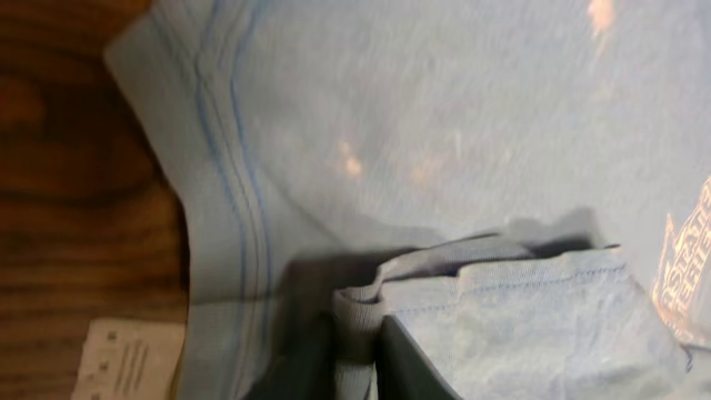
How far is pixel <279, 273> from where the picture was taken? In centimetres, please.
Roughly 10.7 cm from the viewpoint.
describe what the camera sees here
A pale bluish-grey cloth with blue stripes along one edge and orange print on the right lies partly folded on a dark brown wood-look surface, with dark gripper tips at the bottom and a small pale tag at the lower left.
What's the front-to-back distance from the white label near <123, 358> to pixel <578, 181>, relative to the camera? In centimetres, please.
5.3 cm farther.
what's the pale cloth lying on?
a dark brown wood-look surface
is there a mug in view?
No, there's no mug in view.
